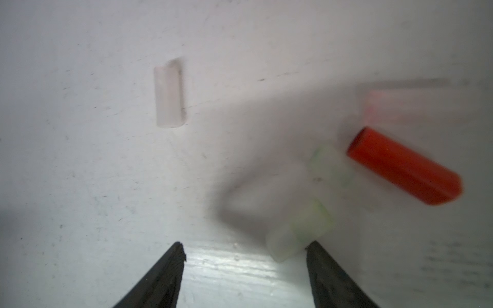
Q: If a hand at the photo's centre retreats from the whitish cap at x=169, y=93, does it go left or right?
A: right
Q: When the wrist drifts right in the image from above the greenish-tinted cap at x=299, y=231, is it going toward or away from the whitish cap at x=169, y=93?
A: away from
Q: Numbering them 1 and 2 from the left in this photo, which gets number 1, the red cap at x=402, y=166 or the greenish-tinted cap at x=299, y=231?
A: the greenish-tinted cap
